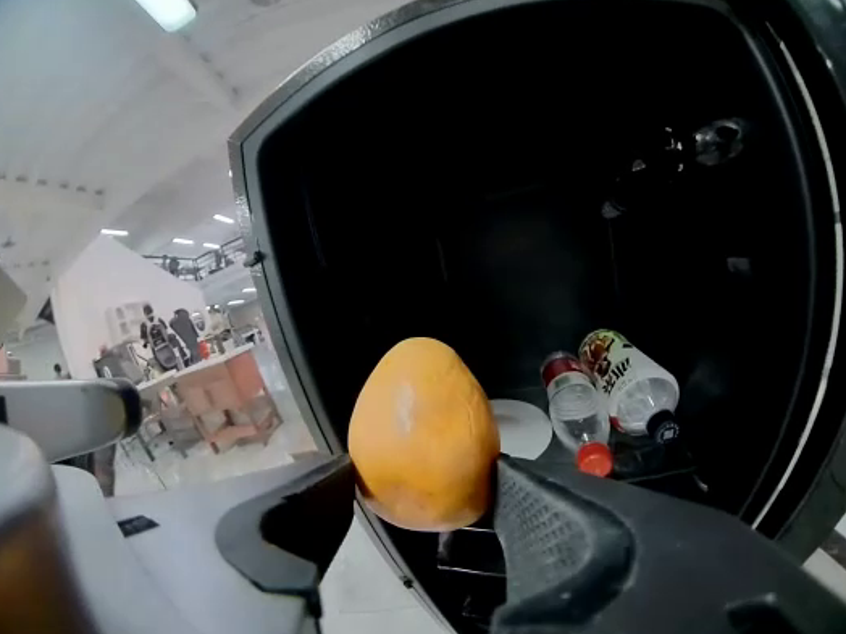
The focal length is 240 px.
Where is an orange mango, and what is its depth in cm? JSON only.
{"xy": [423, 434], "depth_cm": 9.5}
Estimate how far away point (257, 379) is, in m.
2.156
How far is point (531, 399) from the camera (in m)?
0.393
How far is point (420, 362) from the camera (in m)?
0.109
